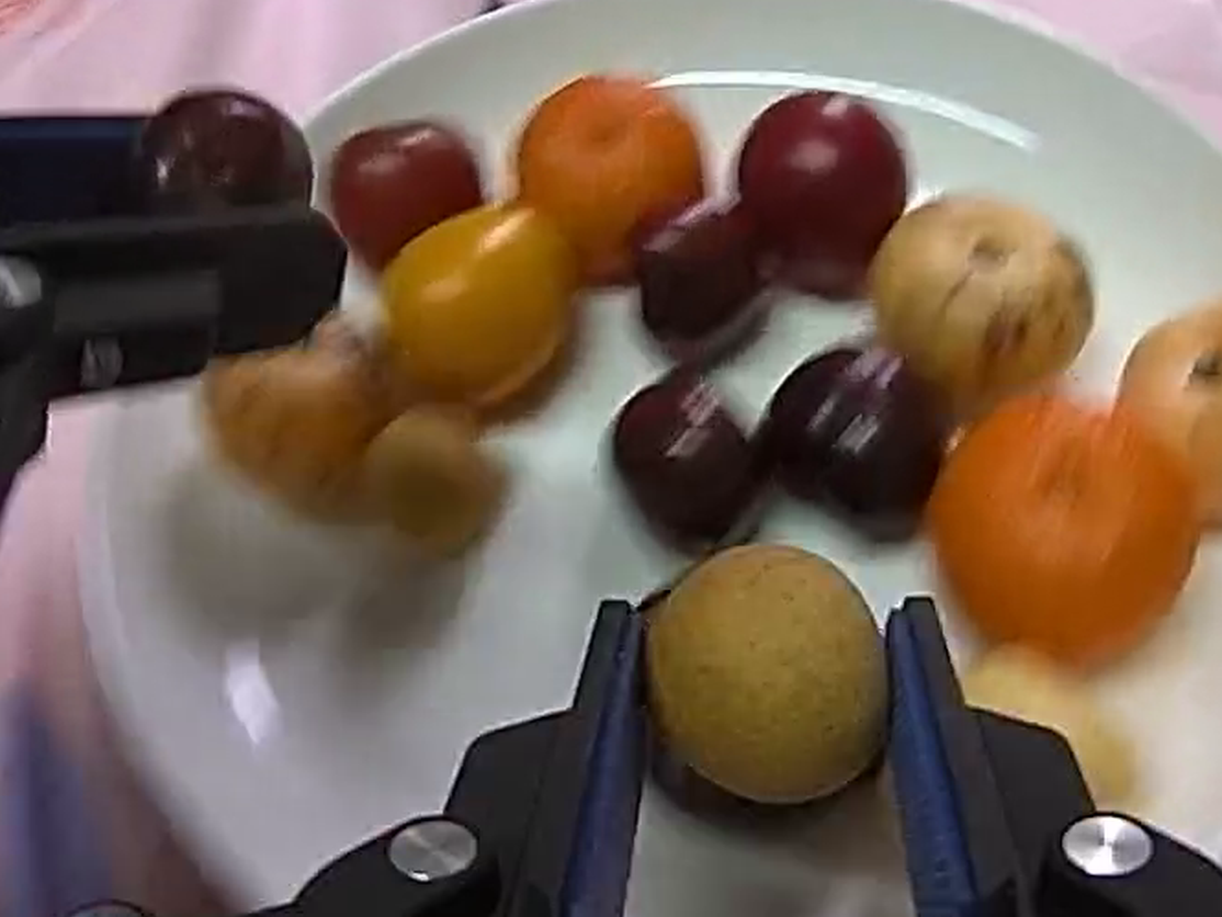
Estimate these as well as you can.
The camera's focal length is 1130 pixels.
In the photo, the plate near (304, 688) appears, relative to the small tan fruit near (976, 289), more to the left.
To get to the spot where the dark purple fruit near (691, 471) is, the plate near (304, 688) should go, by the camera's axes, 74 mm right, 42 mm up and 5 mm forward.
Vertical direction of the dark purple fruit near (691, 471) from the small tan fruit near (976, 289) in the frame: down
